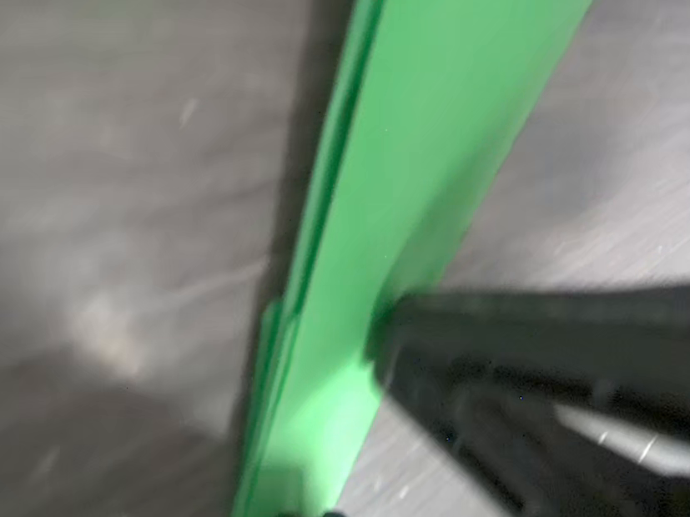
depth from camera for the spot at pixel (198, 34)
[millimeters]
56 mm

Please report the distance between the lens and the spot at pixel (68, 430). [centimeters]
6.1 cm

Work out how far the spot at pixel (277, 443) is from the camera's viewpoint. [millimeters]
86 mm

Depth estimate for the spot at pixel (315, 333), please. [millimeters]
83 mm

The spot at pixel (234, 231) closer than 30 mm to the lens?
nope

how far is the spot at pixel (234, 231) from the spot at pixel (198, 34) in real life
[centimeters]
2.2 cm

